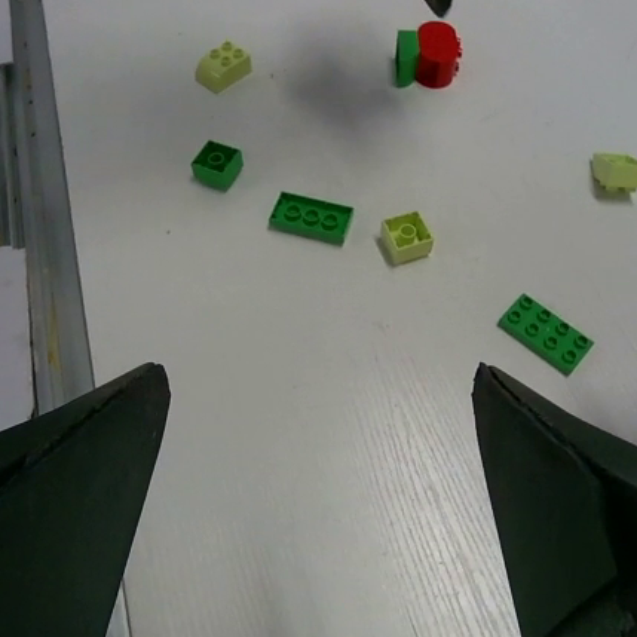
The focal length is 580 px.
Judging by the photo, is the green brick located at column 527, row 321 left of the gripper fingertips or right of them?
right
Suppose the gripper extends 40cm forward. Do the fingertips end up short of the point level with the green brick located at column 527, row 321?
no
